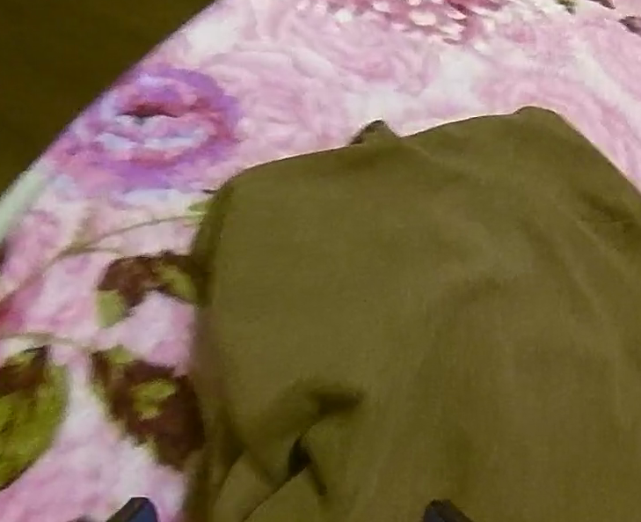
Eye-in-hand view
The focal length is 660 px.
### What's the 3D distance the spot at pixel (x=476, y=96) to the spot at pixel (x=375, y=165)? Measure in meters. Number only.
0.128

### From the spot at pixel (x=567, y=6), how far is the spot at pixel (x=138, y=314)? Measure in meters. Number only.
0.411

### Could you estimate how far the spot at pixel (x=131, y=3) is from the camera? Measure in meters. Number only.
1.151

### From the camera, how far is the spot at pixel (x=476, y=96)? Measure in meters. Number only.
0.405

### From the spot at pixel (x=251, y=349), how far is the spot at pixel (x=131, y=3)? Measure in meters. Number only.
1.112

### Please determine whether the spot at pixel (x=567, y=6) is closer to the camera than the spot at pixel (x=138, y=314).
No.

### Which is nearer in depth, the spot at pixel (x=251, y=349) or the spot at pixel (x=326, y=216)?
spot at pixel (x=251, y=349)

